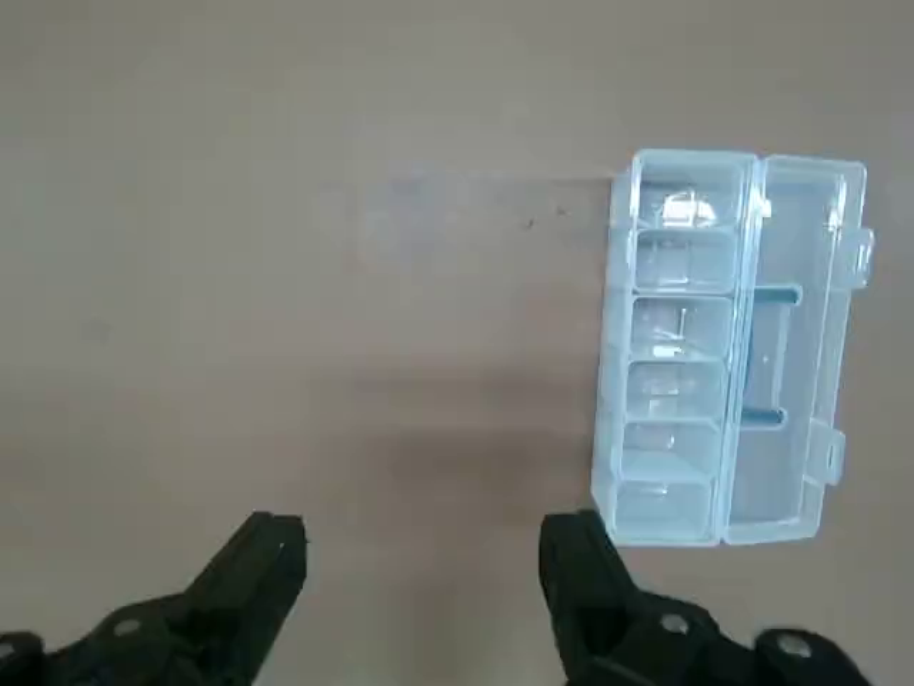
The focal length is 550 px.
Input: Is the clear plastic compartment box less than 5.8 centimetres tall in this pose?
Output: No
